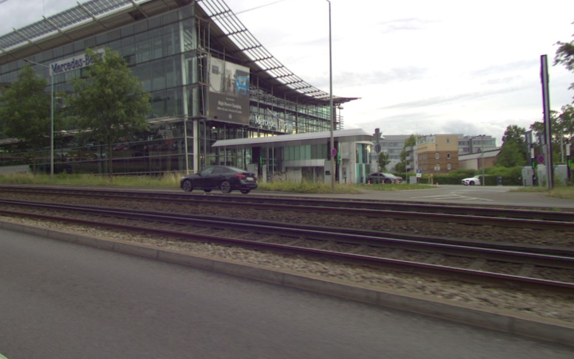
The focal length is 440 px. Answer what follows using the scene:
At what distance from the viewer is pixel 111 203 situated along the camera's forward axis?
14845mm

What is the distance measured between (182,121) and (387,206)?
41.1 meters

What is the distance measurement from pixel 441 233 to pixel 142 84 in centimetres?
3298

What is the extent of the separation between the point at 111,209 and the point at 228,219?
196 inches

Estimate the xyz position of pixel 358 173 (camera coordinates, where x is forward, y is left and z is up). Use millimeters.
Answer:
(67589, -10501, 891)

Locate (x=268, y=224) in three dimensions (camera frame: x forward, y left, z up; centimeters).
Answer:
(1056, 46, -103)

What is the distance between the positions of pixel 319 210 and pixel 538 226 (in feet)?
15.0

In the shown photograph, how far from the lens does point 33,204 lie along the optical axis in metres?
16.6

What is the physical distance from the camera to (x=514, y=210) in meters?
10.1

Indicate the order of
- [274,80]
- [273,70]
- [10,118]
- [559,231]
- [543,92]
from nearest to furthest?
[559,231]
[543,92]
[10,118]
[273,70]
[274,80]

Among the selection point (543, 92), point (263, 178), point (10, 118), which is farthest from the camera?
point (10, 118)

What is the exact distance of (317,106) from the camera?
77.5 m

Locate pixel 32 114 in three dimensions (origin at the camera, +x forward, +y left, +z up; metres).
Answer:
(41.08, 24.71, 6.08)

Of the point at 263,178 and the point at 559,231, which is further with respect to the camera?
the point at 263,178

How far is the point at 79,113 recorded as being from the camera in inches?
1434

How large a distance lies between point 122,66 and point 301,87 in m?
34.1

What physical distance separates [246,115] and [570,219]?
49.3 m

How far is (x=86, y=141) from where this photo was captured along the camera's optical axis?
1463 inches

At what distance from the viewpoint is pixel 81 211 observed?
1379 cm

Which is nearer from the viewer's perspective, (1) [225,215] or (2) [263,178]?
(1) [225,215]

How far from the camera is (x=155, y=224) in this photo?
11.3 m

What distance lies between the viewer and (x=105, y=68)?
35625 mm

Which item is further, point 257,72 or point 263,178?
point 257,72
